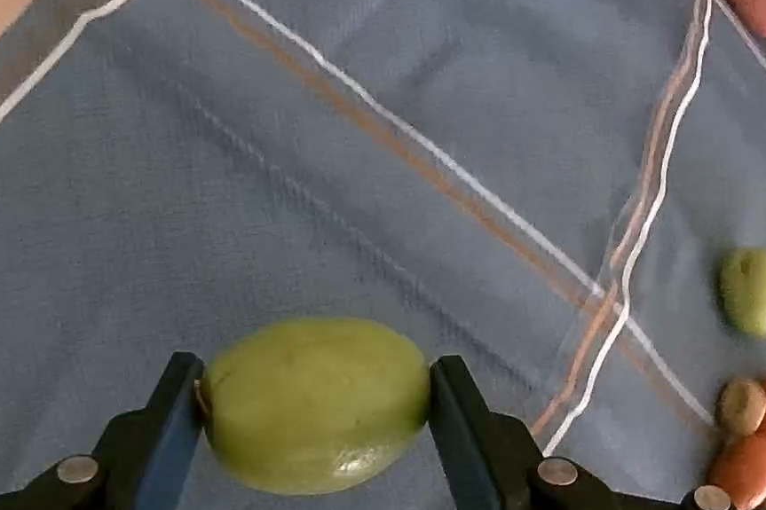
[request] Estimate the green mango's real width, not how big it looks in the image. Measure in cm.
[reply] 4.6 cm
